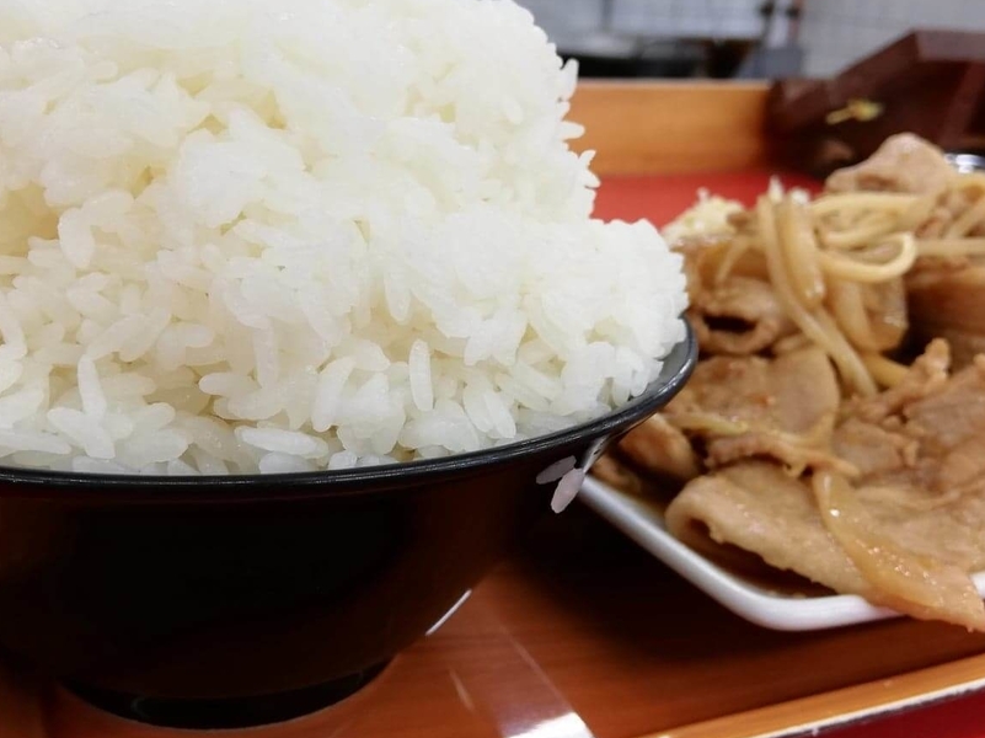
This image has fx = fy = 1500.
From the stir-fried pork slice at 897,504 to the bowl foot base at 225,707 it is 14.7 centimetres.
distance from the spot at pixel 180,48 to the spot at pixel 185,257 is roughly 3.8 centimetres
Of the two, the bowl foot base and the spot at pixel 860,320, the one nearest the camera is the bowl foot base.
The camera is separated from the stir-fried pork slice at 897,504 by 31.4 centimetres.
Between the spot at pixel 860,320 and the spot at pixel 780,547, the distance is 9.5 centimetres.
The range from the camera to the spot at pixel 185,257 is 22.8 centimetres.
